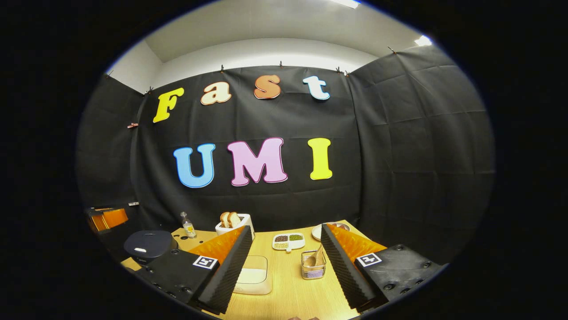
What depth would a depth sensor at the camera report for the spot at pixel (278, 130)? A rough figure will do. Spell it out.
Answer: Ninety-three centimetres
I want the one farther from the camera, the spot at pixel (329, 219) or the spot at pixel (184, 131).
Answer: The spot at pixel (329, 219)
How much more remote from the camera is the spot at pixel (364, 182) than the spot at pixel (171, 156)? A rough figure will do. Spell it out.
Answer: Twenty-eight centimetres
Quick one: depth of the spot at pixel (278, 208)? A rough figure will do. Spell it out.
Answer: Eighty-nine centimetres
Find the depth of the spot at pixel (309, 194). A rough figure will do. Spell it out.
Answer: Ninety-four centimetres
